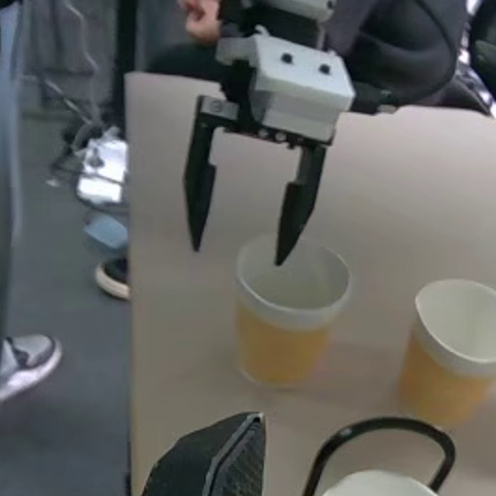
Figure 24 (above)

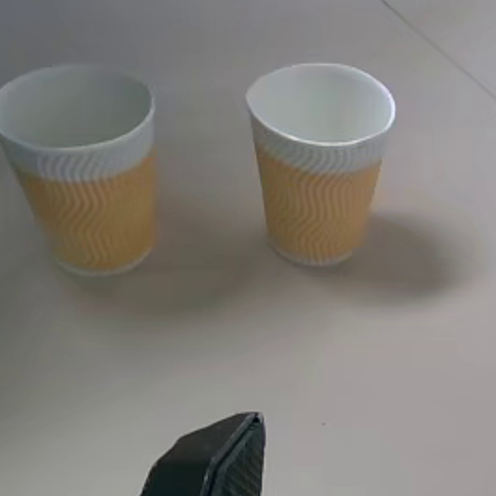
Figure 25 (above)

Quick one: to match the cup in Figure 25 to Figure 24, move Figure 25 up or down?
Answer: down
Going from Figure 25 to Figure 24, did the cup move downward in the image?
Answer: yes
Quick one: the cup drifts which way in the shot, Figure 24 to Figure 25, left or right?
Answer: left
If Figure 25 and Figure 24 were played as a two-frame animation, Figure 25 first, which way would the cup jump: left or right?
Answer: right
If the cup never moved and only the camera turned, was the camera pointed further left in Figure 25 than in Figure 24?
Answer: no
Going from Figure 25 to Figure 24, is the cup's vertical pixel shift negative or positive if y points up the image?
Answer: negative
